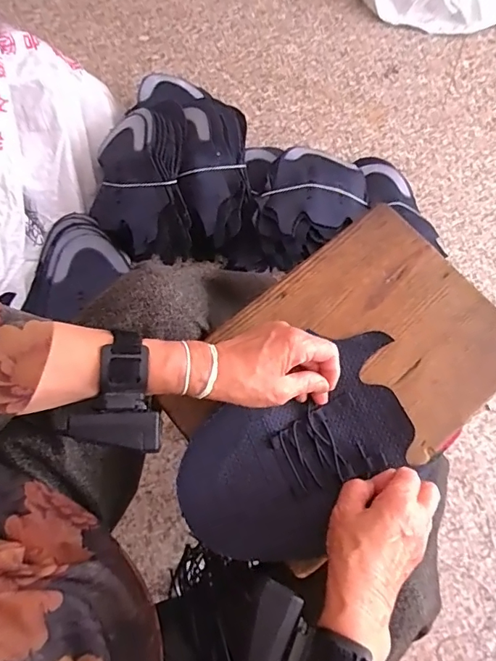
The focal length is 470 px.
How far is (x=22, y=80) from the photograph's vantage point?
800 millimetres

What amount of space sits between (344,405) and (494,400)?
562 millimetres

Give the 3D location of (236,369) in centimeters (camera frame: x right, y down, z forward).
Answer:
(-1.0, 3.1, 38.0)

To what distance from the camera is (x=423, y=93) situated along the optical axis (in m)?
1.062

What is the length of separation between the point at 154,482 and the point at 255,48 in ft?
3.173

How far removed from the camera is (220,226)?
32.52 inches

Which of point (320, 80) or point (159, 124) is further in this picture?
point (320, 80)

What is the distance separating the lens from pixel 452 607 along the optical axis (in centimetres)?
78.2

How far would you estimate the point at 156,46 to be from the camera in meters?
1.078

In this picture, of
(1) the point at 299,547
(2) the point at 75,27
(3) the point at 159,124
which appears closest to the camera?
(1) the point at 299,547

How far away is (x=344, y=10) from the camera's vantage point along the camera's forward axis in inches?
43.96

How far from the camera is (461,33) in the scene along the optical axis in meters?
1.106

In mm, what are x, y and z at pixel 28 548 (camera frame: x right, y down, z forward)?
(-169, 168, 360)

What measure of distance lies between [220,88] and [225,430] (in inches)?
35.01

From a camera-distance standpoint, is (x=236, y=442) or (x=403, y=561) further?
(x=236, y=442)

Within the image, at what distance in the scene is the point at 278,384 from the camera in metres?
0.389

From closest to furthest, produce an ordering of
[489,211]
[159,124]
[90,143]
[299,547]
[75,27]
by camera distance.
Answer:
[299,547], [159,124], [90,143], [489,211], [75,27]

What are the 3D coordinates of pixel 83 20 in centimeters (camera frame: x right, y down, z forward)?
(-38.8, -73.2, 110.6)

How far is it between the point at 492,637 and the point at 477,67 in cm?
116.9

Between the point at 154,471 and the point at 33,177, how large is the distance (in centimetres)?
56.9

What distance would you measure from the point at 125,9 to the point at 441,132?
31.06 inches

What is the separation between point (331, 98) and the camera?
1.054m

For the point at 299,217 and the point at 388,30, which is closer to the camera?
the point at 299,217
